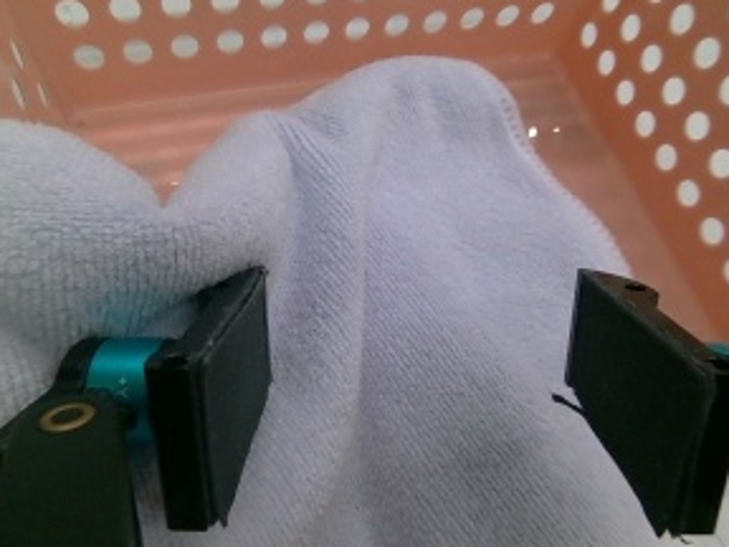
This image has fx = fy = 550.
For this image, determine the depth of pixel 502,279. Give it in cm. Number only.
16.9
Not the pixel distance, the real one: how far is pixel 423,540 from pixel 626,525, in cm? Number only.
5.0
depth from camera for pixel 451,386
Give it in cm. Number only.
14.4
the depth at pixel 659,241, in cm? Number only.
19.9
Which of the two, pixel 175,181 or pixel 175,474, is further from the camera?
pixel 175,181
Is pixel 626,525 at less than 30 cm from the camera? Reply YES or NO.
YES
